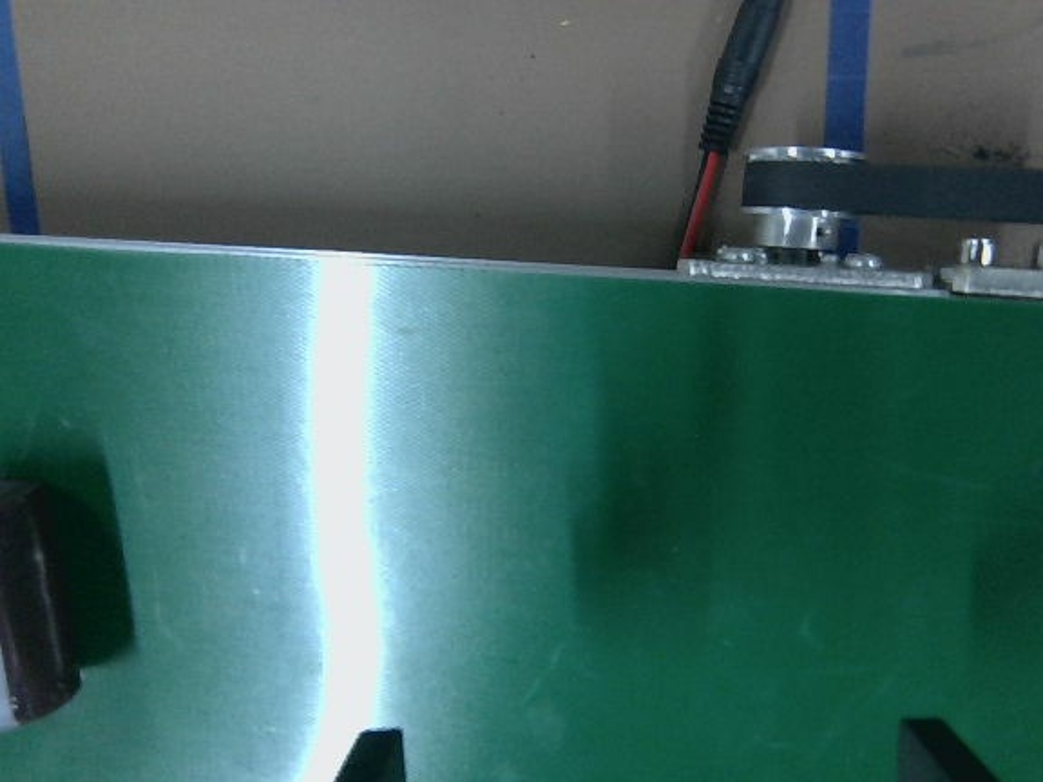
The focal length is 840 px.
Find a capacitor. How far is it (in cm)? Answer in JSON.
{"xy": [37, 598], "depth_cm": 18.7}
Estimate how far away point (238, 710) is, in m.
0.20
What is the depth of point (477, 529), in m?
0.18
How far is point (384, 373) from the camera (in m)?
0.18
